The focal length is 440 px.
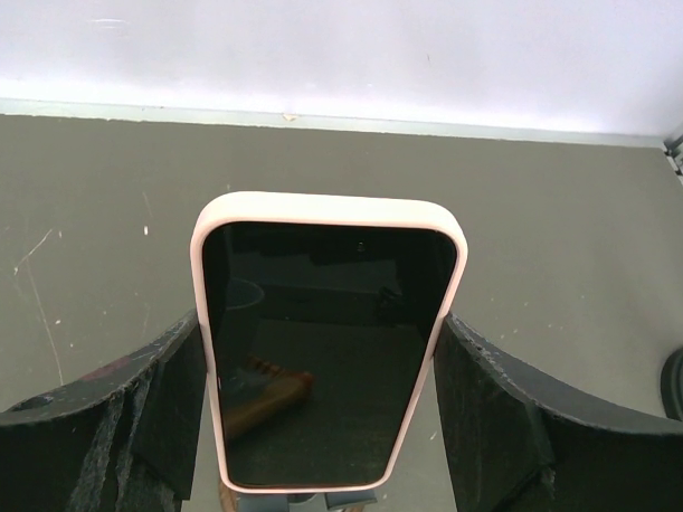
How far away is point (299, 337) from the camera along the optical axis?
139 mm

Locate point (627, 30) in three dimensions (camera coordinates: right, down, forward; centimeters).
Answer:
(26.6, -20.9, 40.6)

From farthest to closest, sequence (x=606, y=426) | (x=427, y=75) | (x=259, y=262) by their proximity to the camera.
(x=427, y=75), (x=259, y=262), (x=606, y=426)

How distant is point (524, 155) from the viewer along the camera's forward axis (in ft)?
1.51

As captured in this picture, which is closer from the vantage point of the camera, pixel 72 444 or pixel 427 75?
pixel 72 444

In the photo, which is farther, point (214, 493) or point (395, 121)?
point (395, 121)

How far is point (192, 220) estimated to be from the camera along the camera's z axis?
0.36 meters

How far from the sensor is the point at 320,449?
17.8 centimetres

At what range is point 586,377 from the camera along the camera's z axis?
34.4 cm

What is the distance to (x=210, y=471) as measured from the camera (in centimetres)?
26.9

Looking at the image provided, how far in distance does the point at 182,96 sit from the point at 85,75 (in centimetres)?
8.4

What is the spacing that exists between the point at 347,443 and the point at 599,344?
0.28 m

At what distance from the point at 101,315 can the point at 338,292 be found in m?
0.25

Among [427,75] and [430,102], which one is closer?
[427,75]

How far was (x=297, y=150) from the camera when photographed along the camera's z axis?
16.23 inches

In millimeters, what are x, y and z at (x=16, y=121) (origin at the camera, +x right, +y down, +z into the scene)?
(-283, -117, 376)

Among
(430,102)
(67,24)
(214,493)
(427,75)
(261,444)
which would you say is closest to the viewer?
(261,444)

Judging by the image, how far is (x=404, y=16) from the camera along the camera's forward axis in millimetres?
374

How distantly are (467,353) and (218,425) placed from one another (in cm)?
10.0

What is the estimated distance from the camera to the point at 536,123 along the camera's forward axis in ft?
1.62

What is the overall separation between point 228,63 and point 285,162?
0.10 m

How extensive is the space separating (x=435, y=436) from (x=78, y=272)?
0.927 ft

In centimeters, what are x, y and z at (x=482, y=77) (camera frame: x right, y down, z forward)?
(14.0, -17.8, 43.7)
